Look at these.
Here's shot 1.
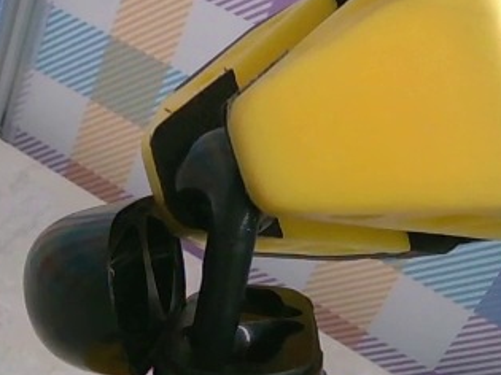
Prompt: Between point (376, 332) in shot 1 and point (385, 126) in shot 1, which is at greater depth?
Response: point (376, 332) in shot 1

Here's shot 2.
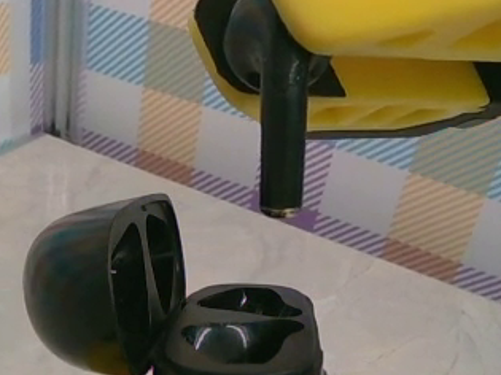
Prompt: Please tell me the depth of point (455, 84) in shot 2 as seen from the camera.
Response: 121mm

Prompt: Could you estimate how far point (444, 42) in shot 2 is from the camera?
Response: 82mm

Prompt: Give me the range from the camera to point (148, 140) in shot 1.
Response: 92mm

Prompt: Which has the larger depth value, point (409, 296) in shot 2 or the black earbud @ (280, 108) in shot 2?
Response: point (409, 296) in shot 2

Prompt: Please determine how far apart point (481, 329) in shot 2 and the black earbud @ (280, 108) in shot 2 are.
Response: 580mm

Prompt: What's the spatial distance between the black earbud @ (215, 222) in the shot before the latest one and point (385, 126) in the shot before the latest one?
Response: 24mm

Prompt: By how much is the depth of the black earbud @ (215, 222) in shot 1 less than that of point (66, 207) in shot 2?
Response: 583mm

